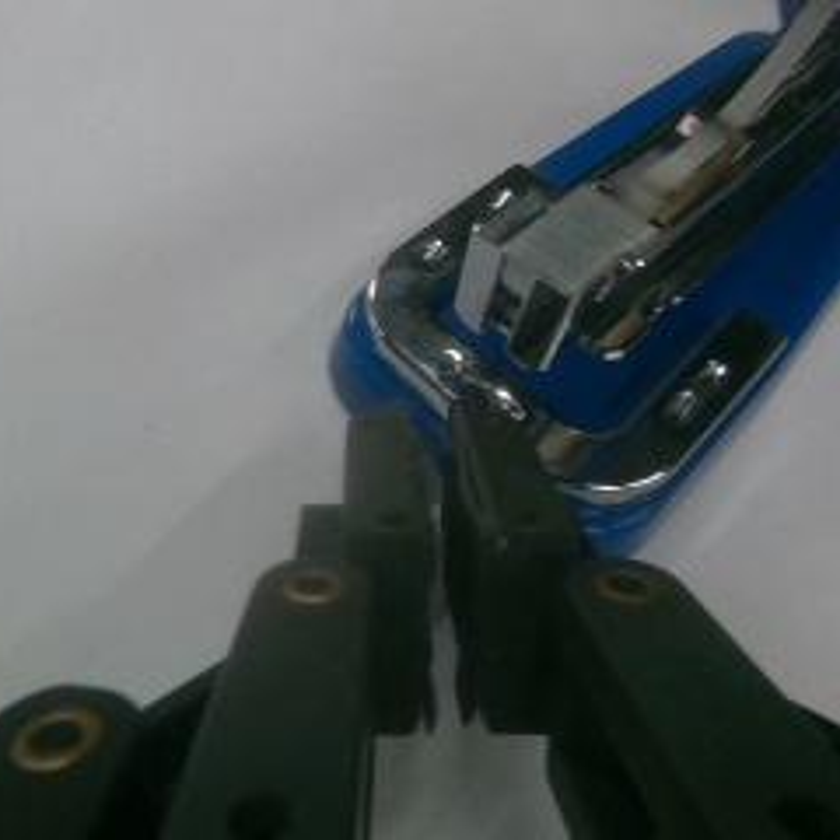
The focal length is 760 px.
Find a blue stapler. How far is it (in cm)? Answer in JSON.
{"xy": [603, 302], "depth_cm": 9.5}
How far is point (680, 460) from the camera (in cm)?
10.1
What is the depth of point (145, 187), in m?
0.141
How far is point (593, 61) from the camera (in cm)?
17.4
